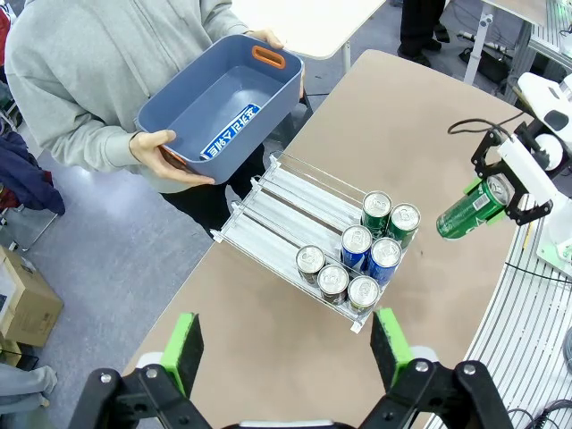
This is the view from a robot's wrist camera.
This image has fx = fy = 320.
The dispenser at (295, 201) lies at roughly 73 centimeters from the camera.
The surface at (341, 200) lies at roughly 71 centimeters from the camera.
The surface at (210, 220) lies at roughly 103 centimeters from the camera.
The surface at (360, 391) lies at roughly 54 centimeters from the camera.
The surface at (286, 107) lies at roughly 58 centimeters from the camera.
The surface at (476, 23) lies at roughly 222 centimeters from the camera.
